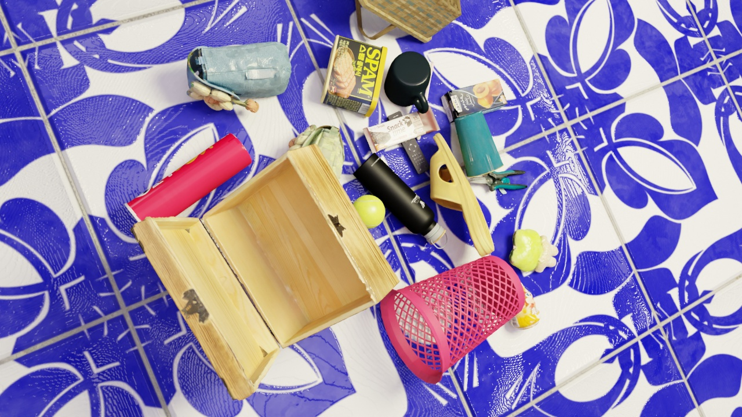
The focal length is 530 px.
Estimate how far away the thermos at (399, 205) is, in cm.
105.1
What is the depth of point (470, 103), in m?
1.121
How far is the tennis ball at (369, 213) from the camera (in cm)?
102.7
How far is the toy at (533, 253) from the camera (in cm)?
112.0
